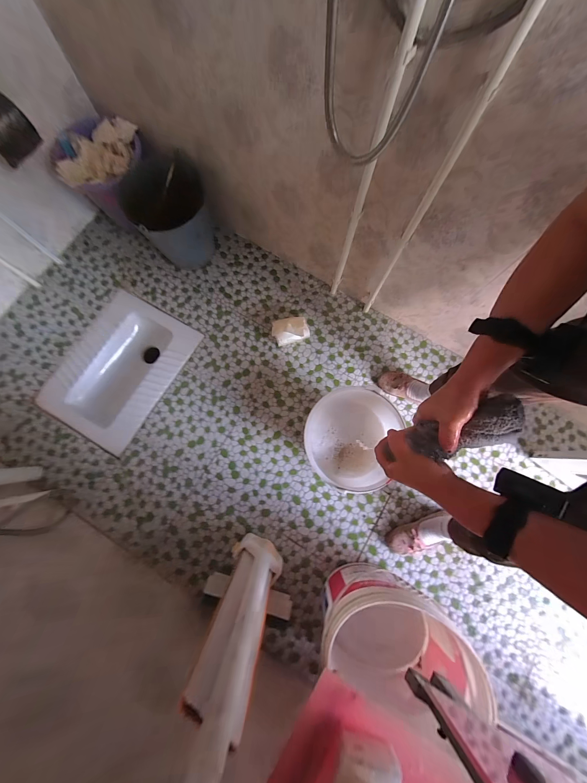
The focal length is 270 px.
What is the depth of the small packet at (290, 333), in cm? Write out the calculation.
Endpoints: (271, 335), (308, 325)
True size: about 15.0 cm
Apparent size = sqrt((308 - 271)^2 + (335 - 325)^2) = 38 px
Distance from the camera = focal length * true size / apparent size = 270 * 15.0 / 38 = 106.6 cm
